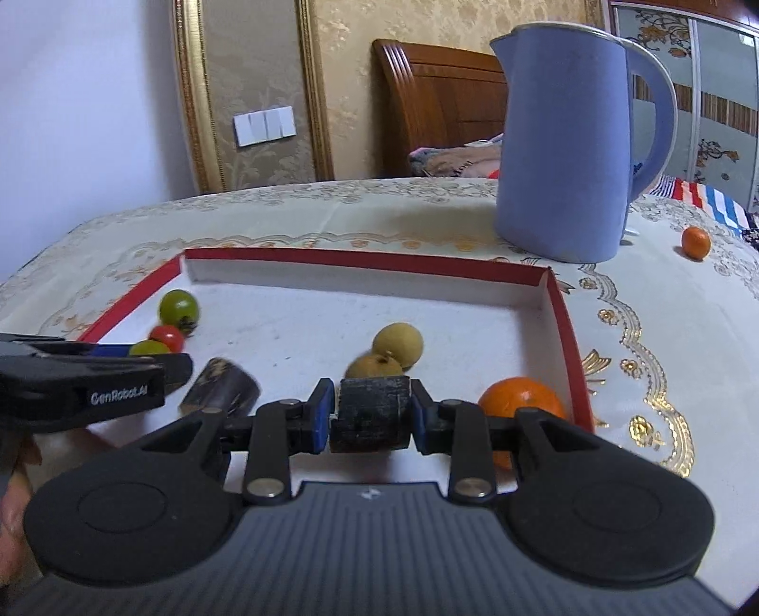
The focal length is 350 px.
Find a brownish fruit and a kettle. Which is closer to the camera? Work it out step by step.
Brownish fruit: pixel (399, 340), depth ≈ 19.5 cm
Kettle: pixel (568, 185), depth ≈ 27.8 cm
Compare the depths: 19.5 < 27.8
Answer: brownish fruit
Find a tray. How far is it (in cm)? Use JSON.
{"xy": [291, 315], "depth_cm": 26.0}
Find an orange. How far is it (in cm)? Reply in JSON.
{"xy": [504, 396], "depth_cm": 14.4}
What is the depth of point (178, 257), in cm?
29.7
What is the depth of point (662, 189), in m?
1.249
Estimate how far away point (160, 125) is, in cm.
77.5
